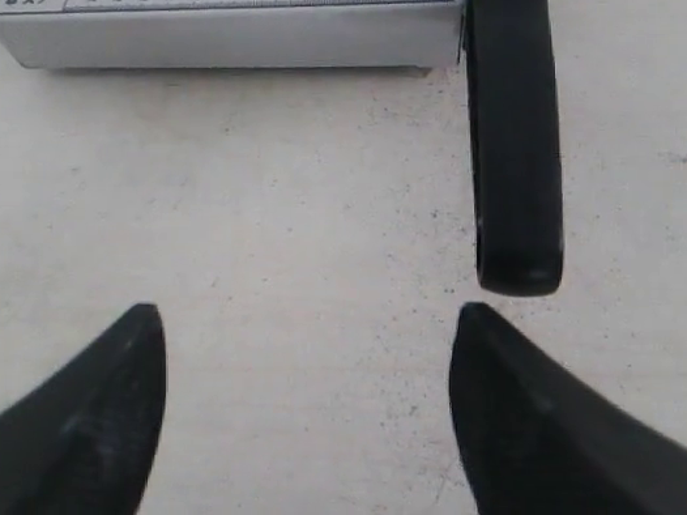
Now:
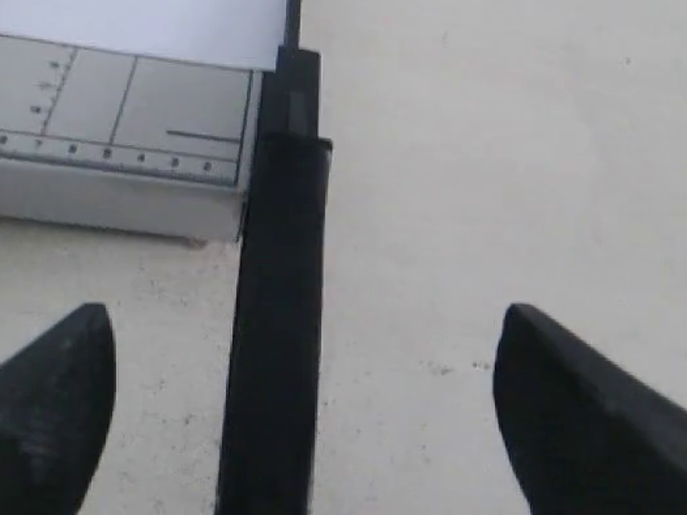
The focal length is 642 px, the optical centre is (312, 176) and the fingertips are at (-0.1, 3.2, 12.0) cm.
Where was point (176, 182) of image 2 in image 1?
[398, 5]
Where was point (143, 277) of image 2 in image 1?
[377, 106]
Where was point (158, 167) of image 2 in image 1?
out of view
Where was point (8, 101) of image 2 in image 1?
out of view
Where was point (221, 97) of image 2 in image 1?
out of view
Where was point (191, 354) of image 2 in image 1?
[429, 164]
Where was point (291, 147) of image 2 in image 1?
out of view
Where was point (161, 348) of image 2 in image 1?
[402, 160]
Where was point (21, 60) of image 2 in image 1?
out of view
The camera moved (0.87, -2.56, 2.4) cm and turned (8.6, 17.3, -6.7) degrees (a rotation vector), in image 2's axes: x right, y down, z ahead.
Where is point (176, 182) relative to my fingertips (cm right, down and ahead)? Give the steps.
In image 1: (398, 5)
Lens distortion: small
Corrected for the turn = (398, 5) rotated by (-8.6, -17.3, 6.7) degrees = (216, 105)
Parallax in y = 105 - 182 = -77 px
Pixels from centre = 105 - 176 = -71 px
Depth = (focal length * move down - pixels from centre * move ahead) / parallax = (642 * (-2.56) - (-71) * 2.4) / (-77) = (-1643.52 - (-170.4)) / (-77) = -1473.12 / (-77) = 19.1 cm
Right of the camera = (x - centre x) * depth / focal length = (176 - 312) * 19.1 / 642 = -4.0 cm
Down from the camera = (y - centre y) * depth / focal length = (182 - 176) * 19.1 / 642 = 0.2 cm
From the fingertips = (right, down, depth) - fingertips = (-4.0, 0.2, 19.1) - (-0.1, 3.2, 12.0) = (-3.9, -3.0, 7.1) cm
If I closed now, would that point be between the fingertips? no
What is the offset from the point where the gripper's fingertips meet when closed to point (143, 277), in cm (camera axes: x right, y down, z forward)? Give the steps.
In image 1: (377, 106)
Lens distortion: small
Corrected for the turn = (377, 106) rotated by (-8.6, -17.3, 6.7) degrees = (184, 199)
Parallax in y = 199 - 277 = -78 px
Pixels from centre = 199 - 176 = 23 px
Depth = (focal length * move down - pixels from centre * move ahead) / parallax = (642 * (-2.56) - 23 * 2.4) / (-78) = (-1643.52 - 55.2) / (-78) = -1698.72 / (-78) = 21.8 cm
Right of the camera = (x - centre x) * depth / focal length = (143 - 312) * 21.8 / 642 = -5.7 cm
Down from the camera = (y - centre y) * depth / focal length = (277 - 176) * 21.8 / 642 = 3.4 cm
From the fingertips = (right, down, depth) - fingertips = (-5.7, 3.4, 21.8) - (-0.1, 3.2, 12.0) = (-5.6, 0.2, 9.8) cm
If I closed now, would that point be between the fingertips? no
